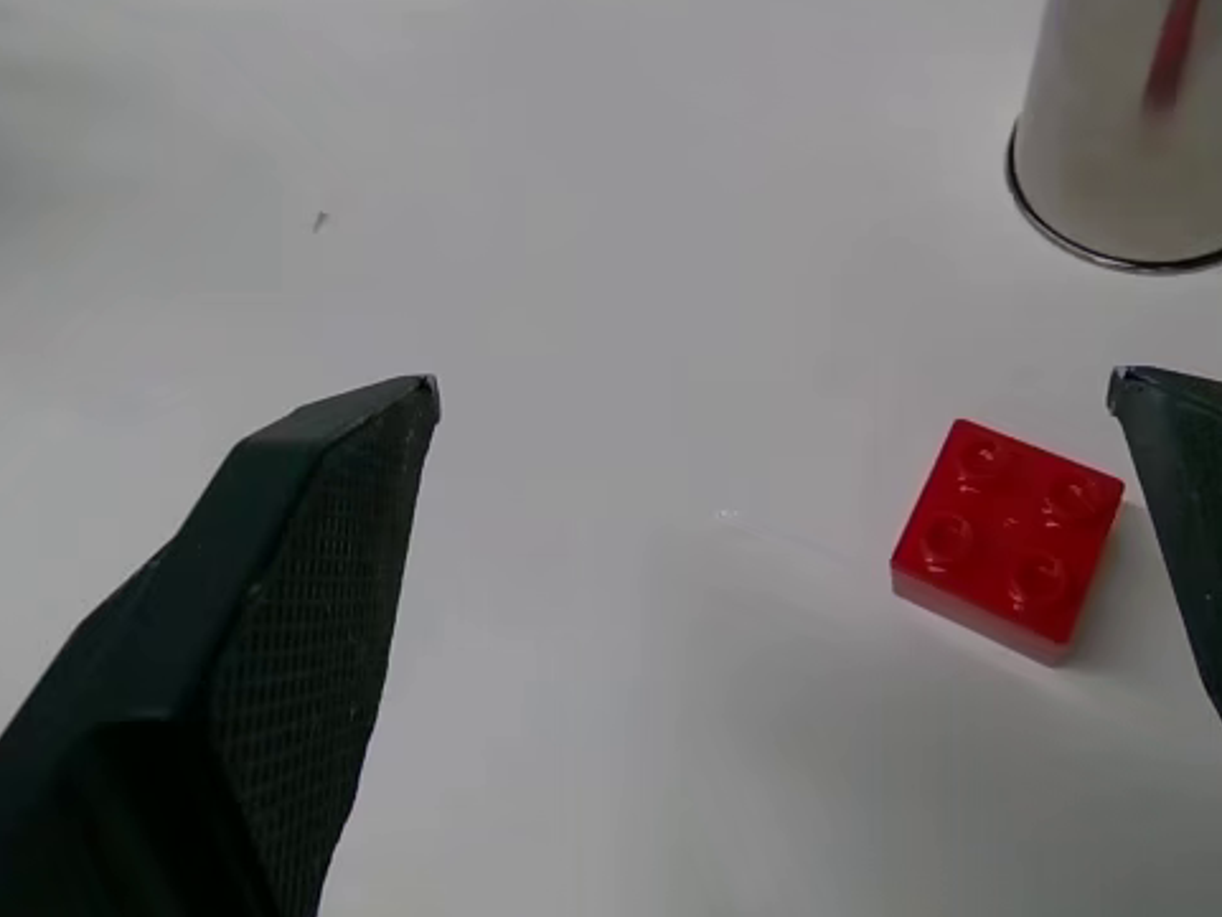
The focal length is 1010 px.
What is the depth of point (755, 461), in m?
0.204
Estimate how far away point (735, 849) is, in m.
0.162
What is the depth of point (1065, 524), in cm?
16.8
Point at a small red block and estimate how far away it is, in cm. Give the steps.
Location: (1012, 534)
Opposite edges: (915, 504), (1094, 575)
Size in the image = √((1094 - 915)² + (575 - 504)²) = 193 px
Physical size ≈ 3.1 cm
Distance = focal length · physical size / size in the image = 1010 · 3.1 / 193 = 16.2 cm
